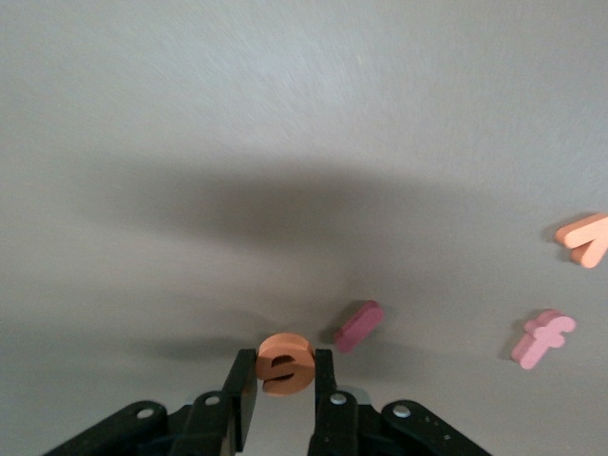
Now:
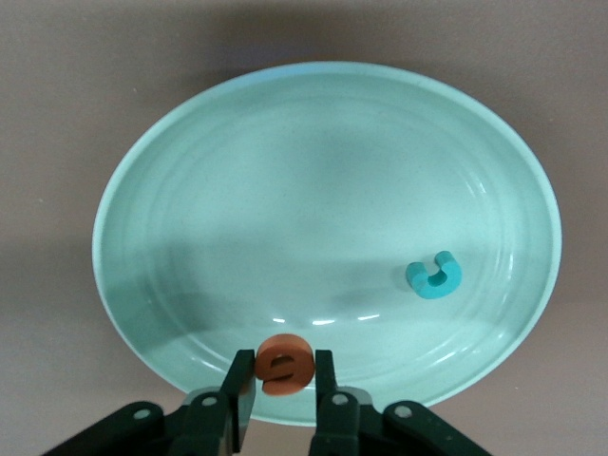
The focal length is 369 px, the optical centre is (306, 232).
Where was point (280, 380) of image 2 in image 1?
moved
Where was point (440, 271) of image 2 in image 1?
out of view
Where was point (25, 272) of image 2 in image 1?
out of view
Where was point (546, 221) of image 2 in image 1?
out of view
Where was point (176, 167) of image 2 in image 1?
out of view
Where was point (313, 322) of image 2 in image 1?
out of view
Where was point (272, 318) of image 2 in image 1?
out of view
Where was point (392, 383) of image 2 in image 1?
out of view
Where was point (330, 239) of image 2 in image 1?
out of view
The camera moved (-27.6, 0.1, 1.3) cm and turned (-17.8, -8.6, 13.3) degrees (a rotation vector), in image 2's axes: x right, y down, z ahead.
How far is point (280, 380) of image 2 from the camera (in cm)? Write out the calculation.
Match in image 1: it moved, so can't triangulate
Estimated depth ≈ 15.4 cm
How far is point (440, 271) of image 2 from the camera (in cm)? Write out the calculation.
Match in image 1: out of view, so can't triangulate
Estimated depth ≈ 17.6 cm
